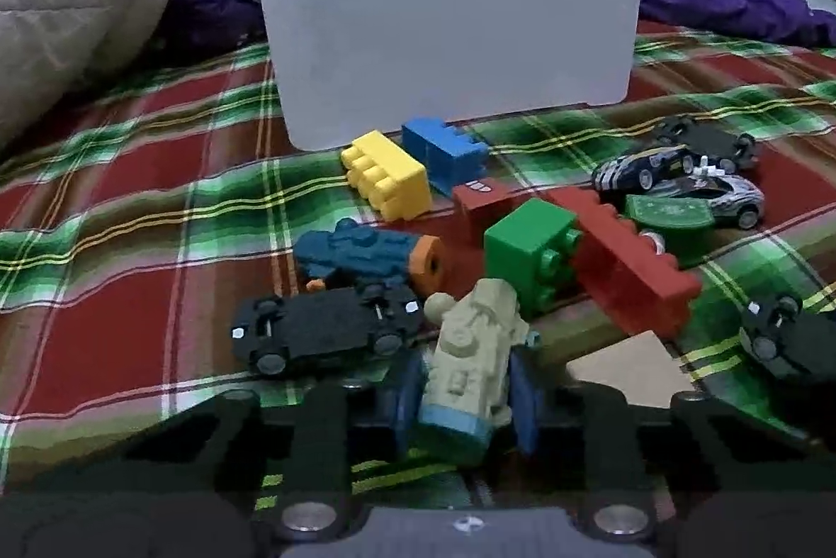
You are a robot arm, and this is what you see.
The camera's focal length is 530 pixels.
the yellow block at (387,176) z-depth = 23.5 cm.
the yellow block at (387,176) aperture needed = 2.9 cm.
